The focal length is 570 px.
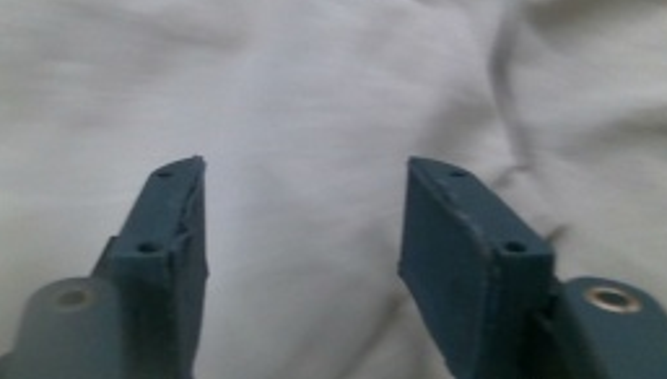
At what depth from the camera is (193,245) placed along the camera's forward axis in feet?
0.28

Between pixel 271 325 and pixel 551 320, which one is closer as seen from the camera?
pixel 551 320

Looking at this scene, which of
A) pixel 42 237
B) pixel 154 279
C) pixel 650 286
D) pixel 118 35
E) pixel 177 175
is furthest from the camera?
pixel 118 35

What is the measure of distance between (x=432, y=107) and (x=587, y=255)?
5.9 cm

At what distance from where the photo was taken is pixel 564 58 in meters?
0.18

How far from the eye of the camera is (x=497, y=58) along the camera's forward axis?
7.29 inches

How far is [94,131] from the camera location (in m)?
0.20

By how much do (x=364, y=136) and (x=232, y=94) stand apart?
5.2 centimetres

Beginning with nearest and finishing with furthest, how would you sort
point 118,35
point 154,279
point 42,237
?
1. point 154,279
2. point 42,237
3. point 118,35

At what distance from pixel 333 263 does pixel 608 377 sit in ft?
0.32

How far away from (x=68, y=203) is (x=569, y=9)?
17.5 cm

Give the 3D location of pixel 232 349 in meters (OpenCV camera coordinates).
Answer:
(-0.027, 0.042, 0.146)

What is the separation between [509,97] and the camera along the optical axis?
177mm

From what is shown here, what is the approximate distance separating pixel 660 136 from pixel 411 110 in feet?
0.21

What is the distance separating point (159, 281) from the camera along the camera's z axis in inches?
2.76

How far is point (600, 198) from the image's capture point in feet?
0.50

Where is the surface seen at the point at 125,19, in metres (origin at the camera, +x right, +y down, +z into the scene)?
(-0.084, -0.069, 0.218)

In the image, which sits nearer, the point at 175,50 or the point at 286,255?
the point at 286,255

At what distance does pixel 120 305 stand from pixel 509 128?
0.443 feet

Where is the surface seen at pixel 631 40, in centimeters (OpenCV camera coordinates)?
(8.7, -4.4, 17.8)

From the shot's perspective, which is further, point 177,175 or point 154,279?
point 177,175

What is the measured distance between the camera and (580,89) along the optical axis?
171mm

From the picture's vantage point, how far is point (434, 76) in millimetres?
180
